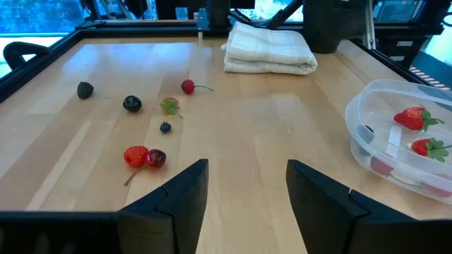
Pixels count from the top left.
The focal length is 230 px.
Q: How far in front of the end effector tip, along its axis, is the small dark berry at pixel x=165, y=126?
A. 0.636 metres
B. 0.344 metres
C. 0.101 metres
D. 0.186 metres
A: D.
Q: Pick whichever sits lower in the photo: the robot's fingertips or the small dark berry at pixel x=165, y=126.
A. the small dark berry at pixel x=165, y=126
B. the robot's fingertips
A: B.
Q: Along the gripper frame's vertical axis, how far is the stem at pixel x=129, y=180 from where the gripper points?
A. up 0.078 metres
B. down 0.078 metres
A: B.
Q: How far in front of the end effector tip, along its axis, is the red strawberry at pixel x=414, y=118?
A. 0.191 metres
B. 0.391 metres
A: A.
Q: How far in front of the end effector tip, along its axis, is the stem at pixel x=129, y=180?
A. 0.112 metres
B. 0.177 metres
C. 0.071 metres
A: A.
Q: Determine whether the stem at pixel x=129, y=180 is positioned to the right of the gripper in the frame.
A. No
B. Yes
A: A.
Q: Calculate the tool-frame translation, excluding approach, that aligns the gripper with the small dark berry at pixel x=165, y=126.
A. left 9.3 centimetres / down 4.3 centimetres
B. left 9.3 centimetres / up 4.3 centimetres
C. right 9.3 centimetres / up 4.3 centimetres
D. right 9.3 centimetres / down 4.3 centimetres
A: A.
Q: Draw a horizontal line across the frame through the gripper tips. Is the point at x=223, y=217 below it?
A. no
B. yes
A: B.
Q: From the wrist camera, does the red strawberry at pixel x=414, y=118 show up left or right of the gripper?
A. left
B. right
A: B.
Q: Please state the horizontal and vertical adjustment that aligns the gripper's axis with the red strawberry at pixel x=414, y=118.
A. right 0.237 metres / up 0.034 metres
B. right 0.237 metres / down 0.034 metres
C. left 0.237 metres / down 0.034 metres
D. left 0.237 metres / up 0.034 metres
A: B.
